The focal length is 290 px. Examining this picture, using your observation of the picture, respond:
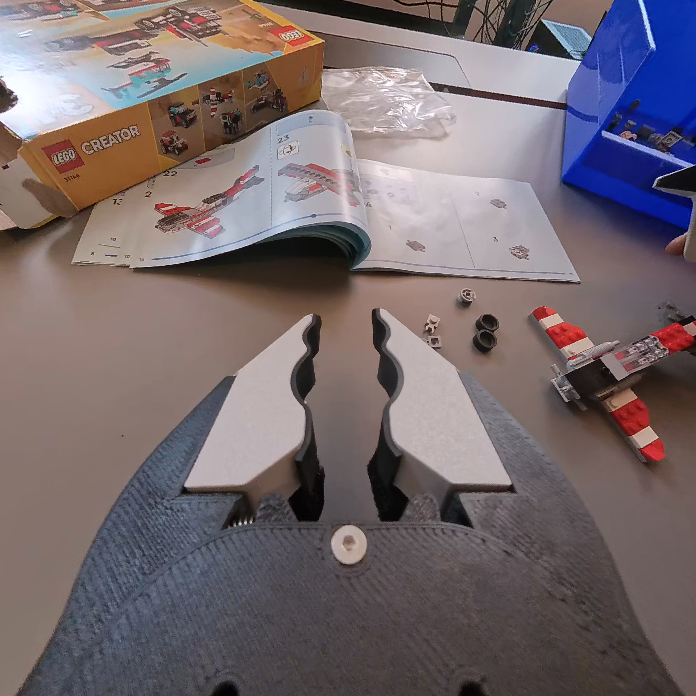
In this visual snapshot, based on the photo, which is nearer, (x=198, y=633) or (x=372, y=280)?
(x=198, y=633)

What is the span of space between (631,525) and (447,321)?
0.499ft

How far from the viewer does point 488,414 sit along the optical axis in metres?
0.08

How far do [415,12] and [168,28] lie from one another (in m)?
2.29

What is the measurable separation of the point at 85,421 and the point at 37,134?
0.16m

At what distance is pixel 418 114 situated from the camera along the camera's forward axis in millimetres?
320

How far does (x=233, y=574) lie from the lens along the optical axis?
4.7 cm

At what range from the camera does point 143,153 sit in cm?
20.9

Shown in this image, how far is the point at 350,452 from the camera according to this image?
0.16m

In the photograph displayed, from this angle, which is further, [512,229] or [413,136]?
[413,136]

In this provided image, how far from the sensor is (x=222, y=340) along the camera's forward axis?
0.17 meters

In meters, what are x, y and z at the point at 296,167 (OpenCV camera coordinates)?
(-0.035, -0.123, 0.199)

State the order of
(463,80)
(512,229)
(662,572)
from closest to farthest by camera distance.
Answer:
(662,572)
(512,229)
(463,80)

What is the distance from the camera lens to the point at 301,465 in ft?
0.23

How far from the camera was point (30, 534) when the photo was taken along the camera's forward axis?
0.12 meters

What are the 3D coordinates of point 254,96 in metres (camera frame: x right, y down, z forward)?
(-0.080, -0.215, 0.250)

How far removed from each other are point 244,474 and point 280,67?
0.33m
